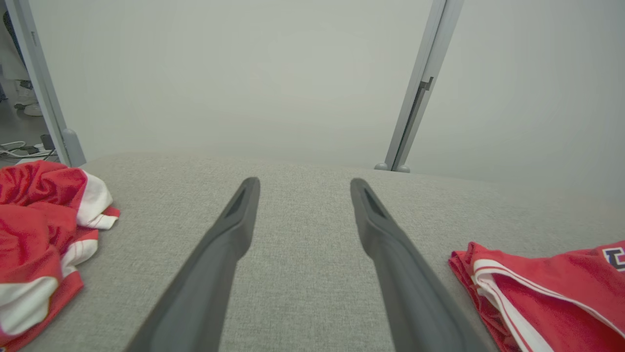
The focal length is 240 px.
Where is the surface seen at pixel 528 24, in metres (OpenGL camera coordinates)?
(0.517, 0.348, -0.538)

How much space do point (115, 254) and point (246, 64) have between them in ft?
1.700

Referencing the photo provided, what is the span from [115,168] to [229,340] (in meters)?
0.329

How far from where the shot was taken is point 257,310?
0.608 feet

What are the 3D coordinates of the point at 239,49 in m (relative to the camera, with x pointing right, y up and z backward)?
(-0.181, 0.298, -0.583)

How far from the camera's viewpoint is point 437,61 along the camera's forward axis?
59.1 cm

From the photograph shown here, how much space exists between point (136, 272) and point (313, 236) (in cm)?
16.4

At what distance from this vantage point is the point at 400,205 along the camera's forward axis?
0.327 meters

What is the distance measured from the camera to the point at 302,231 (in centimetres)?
26.2

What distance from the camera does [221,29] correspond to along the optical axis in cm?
56.2

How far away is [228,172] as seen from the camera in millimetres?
367

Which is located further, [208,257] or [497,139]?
[497,139]

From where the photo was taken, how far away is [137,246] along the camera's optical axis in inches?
8.86

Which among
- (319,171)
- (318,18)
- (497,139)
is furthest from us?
(497,139)

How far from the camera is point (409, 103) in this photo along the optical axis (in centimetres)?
64.7

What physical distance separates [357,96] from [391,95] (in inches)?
3.53

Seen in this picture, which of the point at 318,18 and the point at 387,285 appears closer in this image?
the point at 387,285

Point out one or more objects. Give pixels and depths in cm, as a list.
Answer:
- jersey (547, 293): 17.8 cm
